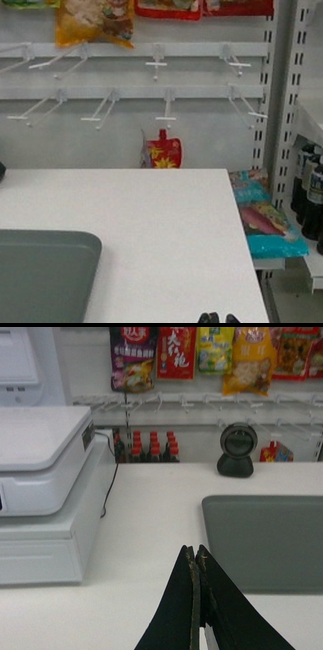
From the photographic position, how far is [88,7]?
107.8cm

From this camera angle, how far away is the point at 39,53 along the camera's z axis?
3.764ft

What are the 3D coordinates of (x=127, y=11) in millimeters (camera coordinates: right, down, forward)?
(-70, -314, 1080)

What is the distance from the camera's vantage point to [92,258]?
21.93 inches

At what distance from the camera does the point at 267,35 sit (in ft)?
3.787

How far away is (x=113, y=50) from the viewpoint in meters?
1.140

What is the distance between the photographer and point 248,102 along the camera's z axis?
1214mm

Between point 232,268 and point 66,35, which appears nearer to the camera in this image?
point 232,268

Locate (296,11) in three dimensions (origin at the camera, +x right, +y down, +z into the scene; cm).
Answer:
(30.4, -33.3, 113.8)

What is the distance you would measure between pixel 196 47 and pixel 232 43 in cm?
8.1

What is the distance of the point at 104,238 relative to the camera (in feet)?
1.994

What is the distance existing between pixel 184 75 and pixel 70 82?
0.268 meters

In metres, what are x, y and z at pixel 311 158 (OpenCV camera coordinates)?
(0.351, -0.006, 1.150)

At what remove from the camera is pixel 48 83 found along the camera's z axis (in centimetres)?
118.4

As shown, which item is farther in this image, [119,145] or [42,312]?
[119,145]

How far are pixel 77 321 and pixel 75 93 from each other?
806mm

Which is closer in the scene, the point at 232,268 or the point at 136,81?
the point at 232,268

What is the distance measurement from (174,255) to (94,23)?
2.205ft

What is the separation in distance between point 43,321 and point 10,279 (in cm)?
8.3

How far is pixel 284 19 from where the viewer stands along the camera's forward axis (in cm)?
115.6

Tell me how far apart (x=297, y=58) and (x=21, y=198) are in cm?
76.0
